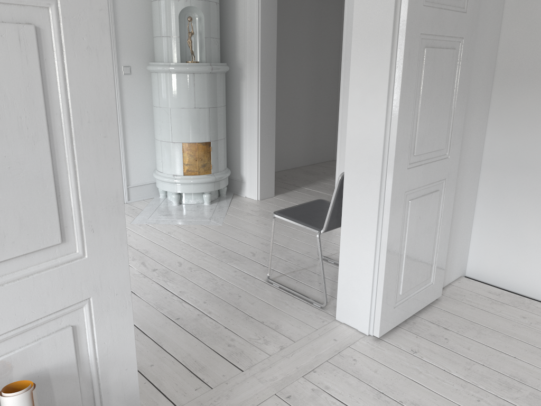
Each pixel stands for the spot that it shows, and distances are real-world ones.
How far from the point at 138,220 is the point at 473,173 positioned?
275 cm

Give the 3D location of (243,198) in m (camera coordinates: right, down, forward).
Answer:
(-0.28, -0.03, 4.86)

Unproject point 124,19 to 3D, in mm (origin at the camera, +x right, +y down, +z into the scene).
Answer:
(-1325, -1656, 4264)

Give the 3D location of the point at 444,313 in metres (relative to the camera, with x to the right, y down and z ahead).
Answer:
(0.99, 0.64, 2.68)

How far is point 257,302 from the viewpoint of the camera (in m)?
2.77

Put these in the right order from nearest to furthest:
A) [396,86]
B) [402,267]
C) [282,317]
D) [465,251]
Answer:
[396,86] → [402,267] → [282,317] → [465,251]

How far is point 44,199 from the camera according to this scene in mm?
1070

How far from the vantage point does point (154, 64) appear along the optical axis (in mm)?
4257

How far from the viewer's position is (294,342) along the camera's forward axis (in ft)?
7.79

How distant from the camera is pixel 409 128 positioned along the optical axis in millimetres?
2152

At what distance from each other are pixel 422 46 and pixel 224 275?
185 centimetres

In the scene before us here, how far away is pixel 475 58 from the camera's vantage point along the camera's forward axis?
2.60 meters

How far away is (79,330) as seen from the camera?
1.22 m

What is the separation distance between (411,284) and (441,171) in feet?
2.04

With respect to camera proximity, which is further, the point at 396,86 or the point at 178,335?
the point at 178,335

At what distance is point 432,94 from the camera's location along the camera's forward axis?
7.31 feet

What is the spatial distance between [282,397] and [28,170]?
1441 mm

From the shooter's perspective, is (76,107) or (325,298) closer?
(76,107)

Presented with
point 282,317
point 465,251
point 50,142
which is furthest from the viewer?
point 465,251

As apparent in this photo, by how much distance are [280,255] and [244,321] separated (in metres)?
0.96

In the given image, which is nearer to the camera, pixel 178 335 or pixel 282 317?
pixel 178 335

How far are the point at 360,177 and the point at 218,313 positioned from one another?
110cm

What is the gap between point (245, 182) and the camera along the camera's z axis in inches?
192
